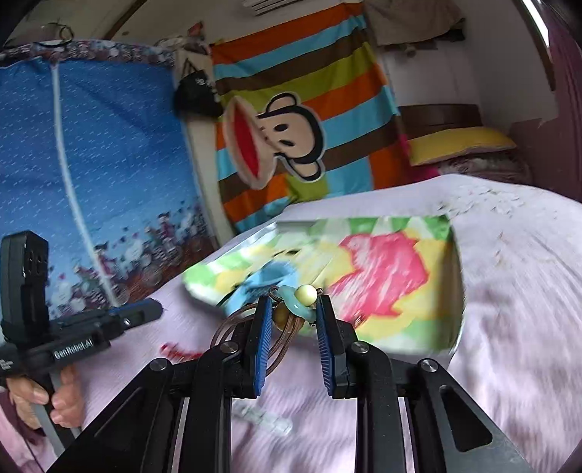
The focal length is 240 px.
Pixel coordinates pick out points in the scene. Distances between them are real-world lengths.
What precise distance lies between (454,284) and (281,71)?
5.784ft

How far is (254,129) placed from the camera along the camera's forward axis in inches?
56.12

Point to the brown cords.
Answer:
(293,328)

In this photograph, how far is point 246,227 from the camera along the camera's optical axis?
4.919 feet

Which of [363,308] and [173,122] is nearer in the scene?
[363,308]

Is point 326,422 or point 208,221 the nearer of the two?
point 326,422

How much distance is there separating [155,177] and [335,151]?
108.0 cm

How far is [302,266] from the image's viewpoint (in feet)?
1.179

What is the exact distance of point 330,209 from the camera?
0.538 m

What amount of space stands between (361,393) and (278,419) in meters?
0.144

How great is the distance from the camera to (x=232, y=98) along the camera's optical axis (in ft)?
4.626

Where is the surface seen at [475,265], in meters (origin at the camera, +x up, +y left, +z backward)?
(-0.035, -0.231, -0.224)

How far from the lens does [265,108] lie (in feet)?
4.840

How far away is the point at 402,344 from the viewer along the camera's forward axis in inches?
7.17

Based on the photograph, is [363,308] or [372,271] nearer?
[363,308]

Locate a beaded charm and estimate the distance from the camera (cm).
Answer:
[298, 300], 12.4 cm

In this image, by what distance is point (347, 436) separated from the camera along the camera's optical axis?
0.119m

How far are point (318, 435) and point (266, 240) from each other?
0.375 meters

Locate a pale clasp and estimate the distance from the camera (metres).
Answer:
(262, 419), 0.154 metres

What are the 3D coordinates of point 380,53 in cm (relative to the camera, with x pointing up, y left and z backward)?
(135.7, -65.7, -123.7)

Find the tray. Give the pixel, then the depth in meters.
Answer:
[456, 260], 0.230 meters
